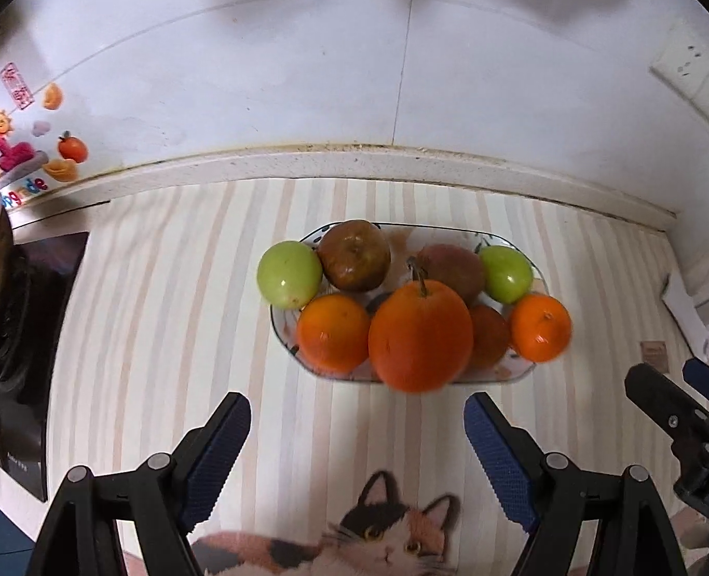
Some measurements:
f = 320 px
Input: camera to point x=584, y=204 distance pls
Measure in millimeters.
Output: 377 millimeters.
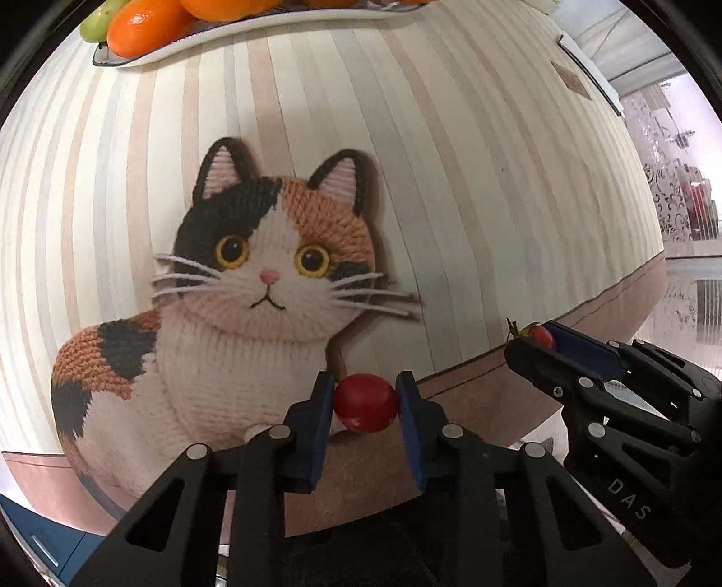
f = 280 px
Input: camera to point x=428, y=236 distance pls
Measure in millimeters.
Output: 124 millimeters.
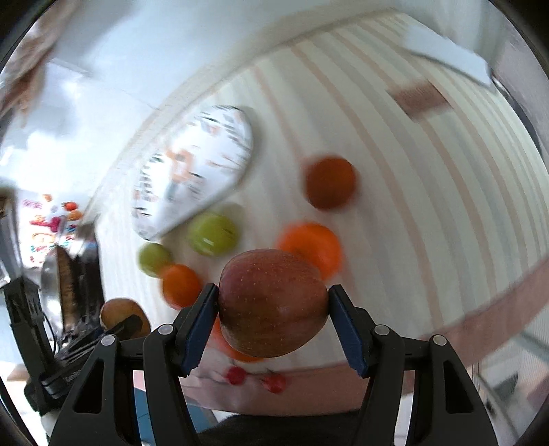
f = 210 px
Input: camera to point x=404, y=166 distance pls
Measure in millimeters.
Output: 182 millimeters.
